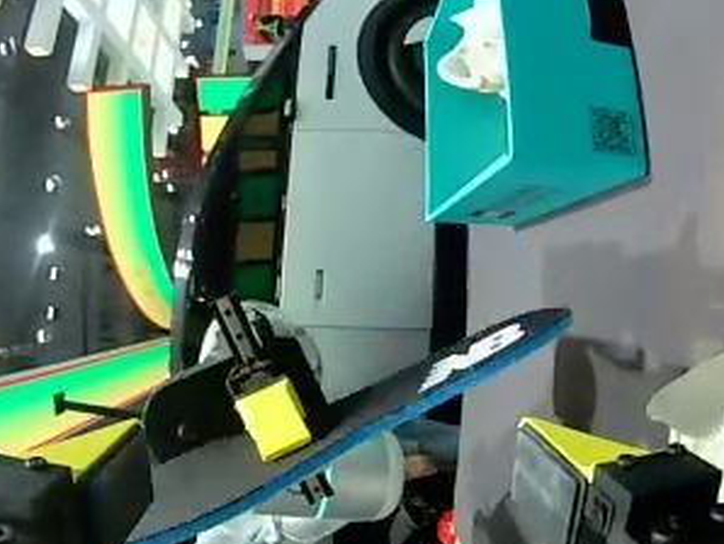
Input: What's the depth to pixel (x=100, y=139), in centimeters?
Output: 630 cm
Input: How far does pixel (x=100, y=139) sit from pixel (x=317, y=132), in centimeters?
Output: 500 cm
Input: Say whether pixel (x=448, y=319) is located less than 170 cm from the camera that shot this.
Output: no
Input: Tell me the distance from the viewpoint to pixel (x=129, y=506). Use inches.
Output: 4 in
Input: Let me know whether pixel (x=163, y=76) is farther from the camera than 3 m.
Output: yes
